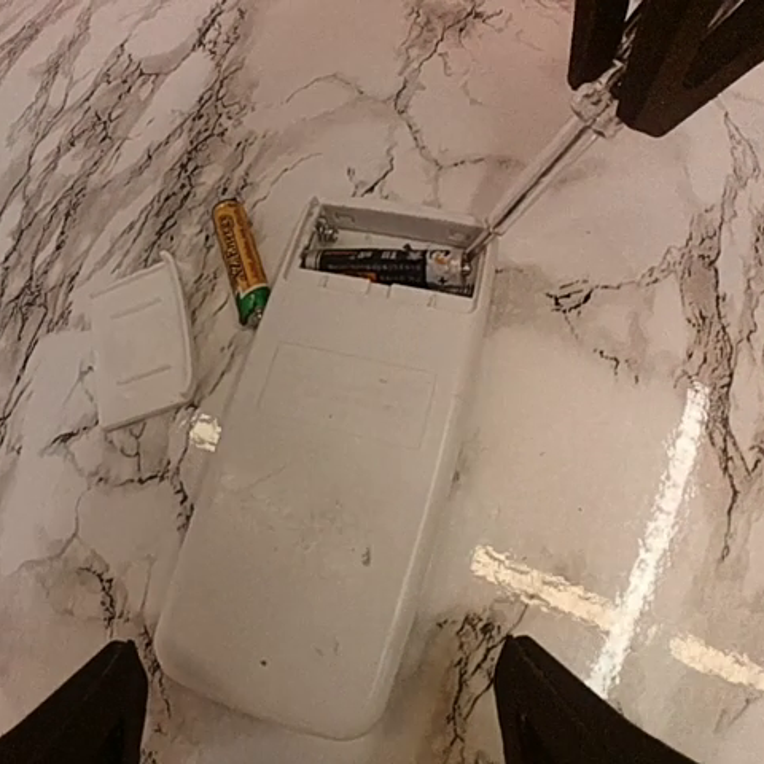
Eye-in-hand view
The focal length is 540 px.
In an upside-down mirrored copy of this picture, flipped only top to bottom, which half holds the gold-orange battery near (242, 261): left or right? Left
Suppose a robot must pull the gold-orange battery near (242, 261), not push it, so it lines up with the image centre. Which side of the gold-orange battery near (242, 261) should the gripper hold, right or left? Right
